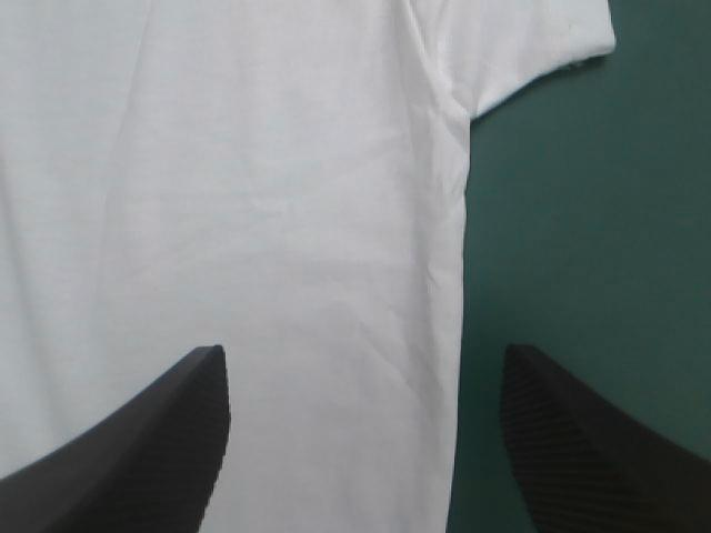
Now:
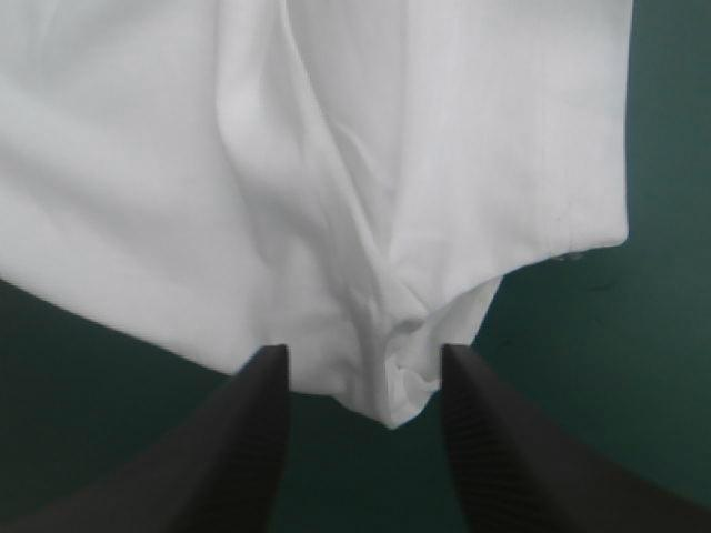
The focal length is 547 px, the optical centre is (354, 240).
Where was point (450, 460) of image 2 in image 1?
on the gripper
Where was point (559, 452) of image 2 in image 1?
on the gripper
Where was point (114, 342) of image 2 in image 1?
out of view
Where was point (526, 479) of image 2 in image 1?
on the gripper
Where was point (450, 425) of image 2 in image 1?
on the gripper
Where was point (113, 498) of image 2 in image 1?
on the gripper
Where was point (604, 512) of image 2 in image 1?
on the gripper
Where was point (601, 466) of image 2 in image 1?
on the gripper
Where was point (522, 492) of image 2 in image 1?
on the gripper
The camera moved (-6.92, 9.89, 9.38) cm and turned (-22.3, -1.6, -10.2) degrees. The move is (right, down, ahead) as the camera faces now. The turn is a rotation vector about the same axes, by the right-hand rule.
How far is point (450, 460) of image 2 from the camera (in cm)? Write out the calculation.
In image 1: it moves with the camera, so can't triangulate
Estimated depth ≈ 11.3 cm
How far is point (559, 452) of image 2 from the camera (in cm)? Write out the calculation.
In image 1: it moves with the camera, so can't triangulate
Estimated depth ≈ 7.7 cm
